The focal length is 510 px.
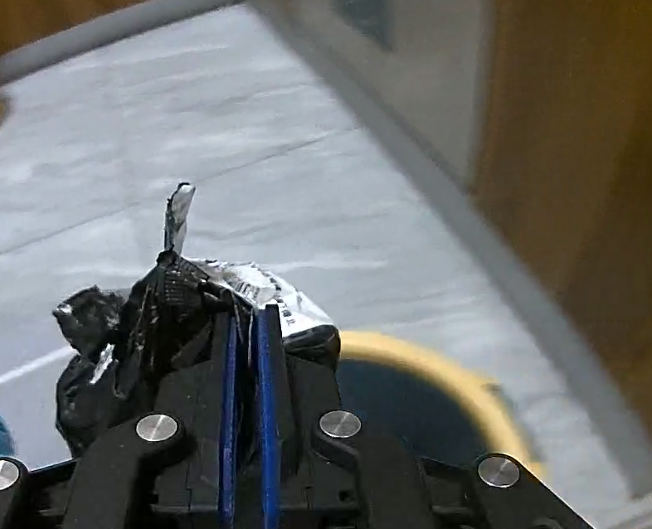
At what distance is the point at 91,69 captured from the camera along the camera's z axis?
47.57 inches

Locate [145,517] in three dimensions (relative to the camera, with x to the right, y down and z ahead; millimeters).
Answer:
(-26, 40, 68)

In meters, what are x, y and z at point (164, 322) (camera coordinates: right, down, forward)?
(-0.040, 0.015, 0.122)

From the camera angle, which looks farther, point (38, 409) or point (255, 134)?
point (255, 134)

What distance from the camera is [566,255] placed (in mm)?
506

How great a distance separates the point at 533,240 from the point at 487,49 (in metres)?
0.218

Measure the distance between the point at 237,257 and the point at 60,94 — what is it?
0.786 meters

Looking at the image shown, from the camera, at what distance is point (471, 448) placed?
0.344 m

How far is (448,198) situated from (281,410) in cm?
68.8

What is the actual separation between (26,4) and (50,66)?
0.213 m

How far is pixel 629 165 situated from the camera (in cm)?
37.4

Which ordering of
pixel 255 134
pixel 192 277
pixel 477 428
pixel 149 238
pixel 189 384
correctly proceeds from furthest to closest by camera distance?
pixel 255 134, pixel 149 238, pixel 477 428, pixel 192 277, pixel 189 384

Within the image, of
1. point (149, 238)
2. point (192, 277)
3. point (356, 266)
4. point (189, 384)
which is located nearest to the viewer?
point (189, 384)

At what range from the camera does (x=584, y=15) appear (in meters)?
0.346

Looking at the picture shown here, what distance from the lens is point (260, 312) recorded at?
0.118m

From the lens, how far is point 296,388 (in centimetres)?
9.4

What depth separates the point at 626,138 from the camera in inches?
14.36

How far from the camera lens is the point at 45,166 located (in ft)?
3.125

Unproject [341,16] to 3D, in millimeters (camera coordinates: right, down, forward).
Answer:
(36, -416, 798)

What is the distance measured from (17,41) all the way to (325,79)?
90.4cm

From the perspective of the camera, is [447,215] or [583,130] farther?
[447,215]

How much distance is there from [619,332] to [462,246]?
0.325 m

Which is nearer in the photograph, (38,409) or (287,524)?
(287,524)
